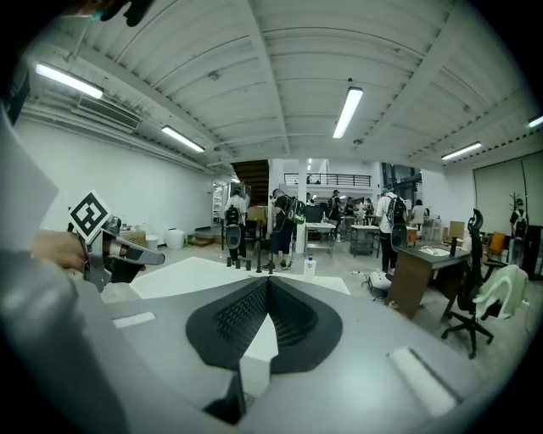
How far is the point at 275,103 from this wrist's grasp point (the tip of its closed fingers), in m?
2.368

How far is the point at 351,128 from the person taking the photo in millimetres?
2164

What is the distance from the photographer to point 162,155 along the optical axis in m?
2.999

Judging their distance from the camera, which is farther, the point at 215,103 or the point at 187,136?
the point at 187,136

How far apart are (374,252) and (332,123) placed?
11.408 feet

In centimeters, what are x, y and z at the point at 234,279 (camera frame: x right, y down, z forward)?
(-30.8, 52.8, 102.2)

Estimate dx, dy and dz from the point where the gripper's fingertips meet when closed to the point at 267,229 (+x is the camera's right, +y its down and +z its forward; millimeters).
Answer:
(-85, 296, 3616)

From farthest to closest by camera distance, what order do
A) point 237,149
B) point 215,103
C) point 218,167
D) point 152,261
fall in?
point 218,167, point 237,149, point 215,103, point 152,261

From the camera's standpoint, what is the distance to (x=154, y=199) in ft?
9.965

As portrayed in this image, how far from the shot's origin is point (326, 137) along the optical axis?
8.840 ft

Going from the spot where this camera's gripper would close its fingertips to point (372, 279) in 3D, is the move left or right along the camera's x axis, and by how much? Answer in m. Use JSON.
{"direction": "right", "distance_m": 1.457}

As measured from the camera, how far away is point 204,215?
5050 millimetres

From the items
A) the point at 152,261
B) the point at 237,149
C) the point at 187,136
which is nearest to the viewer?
the point at 152,261

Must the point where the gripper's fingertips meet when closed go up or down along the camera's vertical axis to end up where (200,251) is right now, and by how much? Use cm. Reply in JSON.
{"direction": "down", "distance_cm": 87.0}

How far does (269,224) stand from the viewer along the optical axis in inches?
146.55

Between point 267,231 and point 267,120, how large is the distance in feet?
9.087

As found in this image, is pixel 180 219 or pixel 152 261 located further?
pixel 180 219

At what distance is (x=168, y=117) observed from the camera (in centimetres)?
182.2

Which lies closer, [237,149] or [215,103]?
[215,103]

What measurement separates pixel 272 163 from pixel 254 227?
6.908 ft

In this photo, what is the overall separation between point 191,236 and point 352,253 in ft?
16.068

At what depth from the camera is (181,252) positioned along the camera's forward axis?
303.5 centimetres

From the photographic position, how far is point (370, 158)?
2847mm

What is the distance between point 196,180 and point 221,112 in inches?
128.81

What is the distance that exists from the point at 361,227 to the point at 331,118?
2.567 metres

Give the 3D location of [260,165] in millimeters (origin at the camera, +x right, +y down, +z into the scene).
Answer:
(-362, -1723, 4162)

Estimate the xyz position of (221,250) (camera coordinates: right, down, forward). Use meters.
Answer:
(-1.334, 0.908, 3.362)
